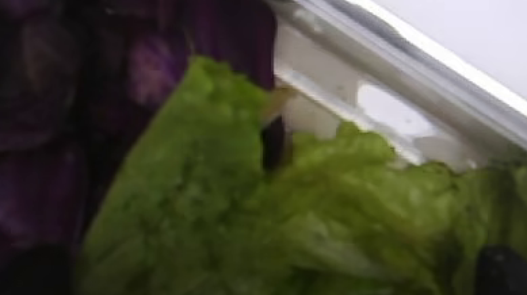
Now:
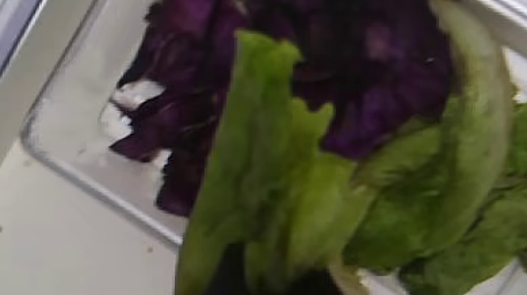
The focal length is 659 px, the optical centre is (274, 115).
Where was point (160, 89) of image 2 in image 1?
out of view
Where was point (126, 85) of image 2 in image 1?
out of view
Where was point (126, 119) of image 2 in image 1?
out of view
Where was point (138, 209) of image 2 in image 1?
out of view
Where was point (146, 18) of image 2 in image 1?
out of view
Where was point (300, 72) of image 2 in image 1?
out of view
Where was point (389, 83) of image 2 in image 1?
hidden
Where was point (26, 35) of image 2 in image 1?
out of view
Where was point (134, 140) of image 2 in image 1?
out of view
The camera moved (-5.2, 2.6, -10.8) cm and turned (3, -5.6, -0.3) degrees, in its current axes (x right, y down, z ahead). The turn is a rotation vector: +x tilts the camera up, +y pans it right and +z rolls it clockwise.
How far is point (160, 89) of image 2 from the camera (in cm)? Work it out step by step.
Same point in image 1: out of view, so can't triangulate
Estimated depth ≈ 27.3 cm
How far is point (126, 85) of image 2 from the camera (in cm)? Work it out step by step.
Same point in image 1: out of view, so can't triangulate
Estimated depth ≈ 27.5 cm
